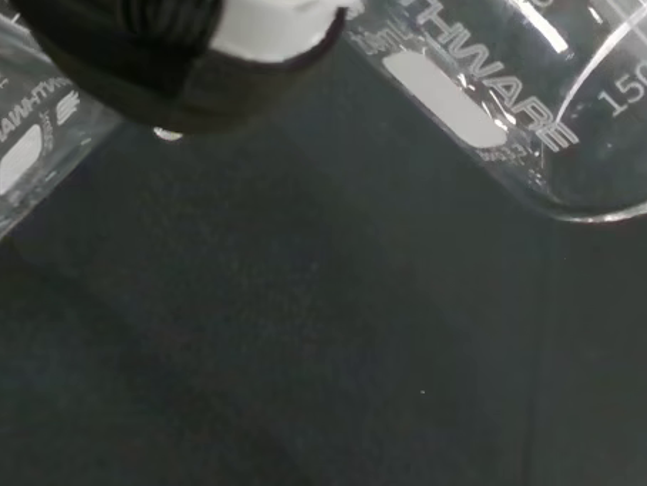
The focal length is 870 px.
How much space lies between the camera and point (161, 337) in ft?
0.84

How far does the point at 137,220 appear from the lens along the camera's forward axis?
275 millimetres

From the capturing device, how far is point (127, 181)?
28.1cm

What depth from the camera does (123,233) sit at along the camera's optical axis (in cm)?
26.8

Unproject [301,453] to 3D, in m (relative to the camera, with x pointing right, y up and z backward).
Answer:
(-0.007, -0.066, -0.272)

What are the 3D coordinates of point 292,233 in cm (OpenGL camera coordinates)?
(-1.2, 0.4, -33.0)

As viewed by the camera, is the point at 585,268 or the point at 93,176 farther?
the point at 585,268

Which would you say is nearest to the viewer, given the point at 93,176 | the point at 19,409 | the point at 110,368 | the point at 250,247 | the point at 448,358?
the point at 19,409

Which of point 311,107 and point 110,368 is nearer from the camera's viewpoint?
point 110,368

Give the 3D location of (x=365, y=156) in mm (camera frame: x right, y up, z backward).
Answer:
(19, 40, -401)

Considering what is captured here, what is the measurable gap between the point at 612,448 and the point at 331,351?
0.18 meters

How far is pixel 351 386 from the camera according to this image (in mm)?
306

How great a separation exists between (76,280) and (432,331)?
166 mm

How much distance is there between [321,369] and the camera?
0.982ft

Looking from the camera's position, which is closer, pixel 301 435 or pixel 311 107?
pixel 301 435

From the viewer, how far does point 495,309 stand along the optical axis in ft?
1.34

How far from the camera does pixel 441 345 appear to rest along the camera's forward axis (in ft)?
1.18

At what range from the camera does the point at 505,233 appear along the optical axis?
1.526 ft

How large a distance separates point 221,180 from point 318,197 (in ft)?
0.17

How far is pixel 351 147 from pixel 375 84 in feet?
0.22

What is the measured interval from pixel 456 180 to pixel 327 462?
217 millimetres

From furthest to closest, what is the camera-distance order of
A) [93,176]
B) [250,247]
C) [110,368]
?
[250,247] > [93,176] > [110,368]

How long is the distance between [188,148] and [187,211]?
0.03m
